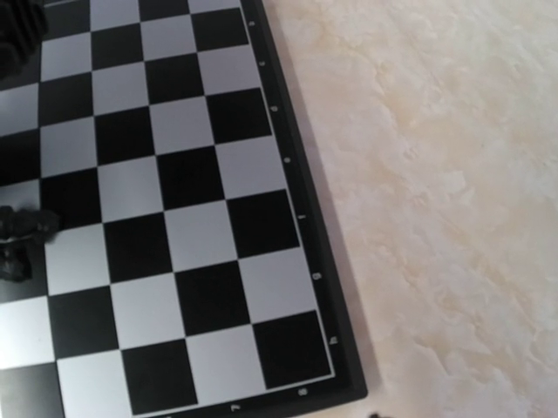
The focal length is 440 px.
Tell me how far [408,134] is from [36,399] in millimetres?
249

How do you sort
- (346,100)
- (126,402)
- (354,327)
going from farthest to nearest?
(346,100) > (354,327) > (126,402)

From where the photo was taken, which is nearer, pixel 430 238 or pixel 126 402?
pixel 126 402

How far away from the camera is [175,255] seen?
0.213m

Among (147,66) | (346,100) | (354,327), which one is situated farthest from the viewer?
(346,100)

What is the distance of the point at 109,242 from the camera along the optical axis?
0.213 metres

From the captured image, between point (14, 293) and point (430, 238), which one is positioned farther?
point (430, 238)

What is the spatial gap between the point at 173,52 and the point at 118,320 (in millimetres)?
154

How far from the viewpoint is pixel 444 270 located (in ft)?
0.779

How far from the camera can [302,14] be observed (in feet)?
0.946

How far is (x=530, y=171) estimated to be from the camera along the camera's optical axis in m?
0.262

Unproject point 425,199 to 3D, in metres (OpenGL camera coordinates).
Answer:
(0.087, 0.005, -0.250)

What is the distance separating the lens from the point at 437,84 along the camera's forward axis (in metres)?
0.277

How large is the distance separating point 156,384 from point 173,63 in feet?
0.575

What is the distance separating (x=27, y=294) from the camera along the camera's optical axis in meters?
0.201

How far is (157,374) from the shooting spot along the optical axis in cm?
19.5

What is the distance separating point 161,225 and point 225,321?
5.7 cm

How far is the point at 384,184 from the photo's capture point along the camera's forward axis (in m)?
0.251

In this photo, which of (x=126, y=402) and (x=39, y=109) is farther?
(x=39, y=109)

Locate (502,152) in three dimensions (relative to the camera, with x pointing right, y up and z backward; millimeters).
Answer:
(146, 36, -265)

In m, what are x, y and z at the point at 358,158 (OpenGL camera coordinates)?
(0.049, 0.030, -0.256)

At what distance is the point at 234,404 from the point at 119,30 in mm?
223

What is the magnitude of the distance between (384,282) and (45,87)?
22.2 cm
